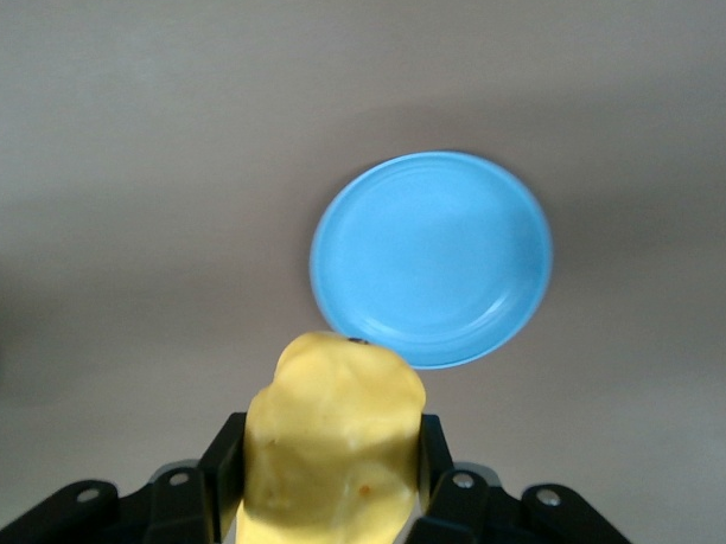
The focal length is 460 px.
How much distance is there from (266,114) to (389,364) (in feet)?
0.908

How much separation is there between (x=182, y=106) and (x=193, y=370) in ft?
0.840

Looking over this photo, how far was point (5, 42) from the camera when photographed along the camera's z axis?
13.92 inches

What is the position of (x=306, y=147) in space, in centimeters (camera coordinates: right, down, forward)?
(-4.6, -10.2, 37.4)

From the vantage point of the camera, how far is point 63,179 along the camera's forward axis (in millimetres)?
395

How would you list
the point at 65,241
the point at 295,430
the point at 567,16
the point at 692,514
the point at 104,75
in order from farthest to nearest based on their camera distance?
the point at 692,514
the point at 65,241
the point at 104,75
the point at 567,16
the point at 295,430

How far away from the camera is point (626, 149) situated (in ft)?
1.191

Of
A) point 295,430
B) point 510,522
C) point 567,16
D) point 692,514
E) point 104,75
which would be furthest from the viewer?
point 692,514

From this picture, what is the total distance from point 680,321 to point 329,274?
32.8 centimetres

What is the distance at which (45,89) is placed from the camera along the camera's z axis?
36.6cm

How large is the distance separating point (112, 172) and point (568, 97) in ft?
1.240

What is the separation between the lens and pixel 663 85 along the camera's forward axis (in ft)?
1.127

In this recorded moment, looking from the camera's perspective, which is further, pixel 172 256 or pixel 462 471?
pixel 172 256

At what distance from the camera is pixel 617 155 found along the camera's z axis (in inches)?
14.38

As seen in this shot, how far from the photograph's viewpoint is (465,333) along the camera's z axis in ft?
1.392

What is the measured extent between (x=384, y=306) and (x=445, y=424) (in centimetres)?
15.8

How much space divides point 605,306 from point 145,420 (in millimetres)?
484

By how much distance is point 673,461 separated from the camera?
0.487m

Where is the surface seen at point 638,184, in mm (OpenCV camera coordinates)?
(227, -73, 373)

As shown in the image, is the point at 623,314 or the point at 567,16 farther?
the point at 623,314

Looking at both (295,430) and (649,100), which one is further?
(649,100)

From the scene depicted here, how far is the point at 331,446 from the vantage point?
0.134 m

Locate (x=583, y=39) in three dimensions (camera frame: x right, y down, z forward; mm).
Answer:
(163, -172, 334)
